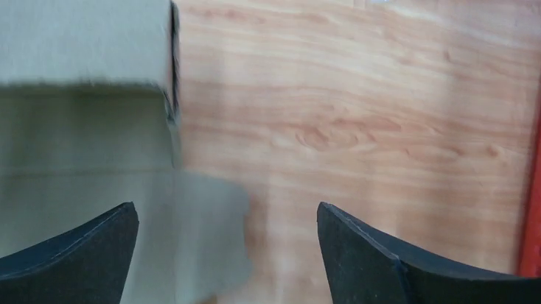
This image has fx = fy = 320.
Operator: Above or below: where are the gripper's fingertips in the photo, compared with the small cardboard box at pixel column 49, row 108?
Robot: below
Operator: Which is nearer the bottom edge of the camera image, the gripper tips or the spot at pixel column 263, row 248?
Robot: the spot at pixel column 263, row 248
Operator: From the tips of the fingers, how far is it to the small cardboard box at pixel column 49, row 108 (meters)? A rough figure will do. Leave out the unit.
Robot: 0.13
